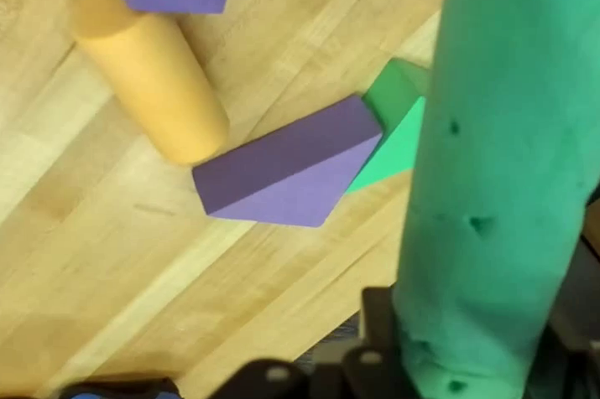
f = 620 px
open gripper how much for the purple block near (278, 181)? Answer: I'd say 5.9 centimetres.
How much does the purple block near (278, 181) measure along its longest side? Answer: Roughly 9.6 centimetres at its longest.
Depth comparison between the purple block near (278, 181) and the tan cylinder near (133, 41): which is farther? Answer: The purple block sits farther back.
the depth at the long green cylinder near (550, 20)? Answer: 9.5 centimetres or so.
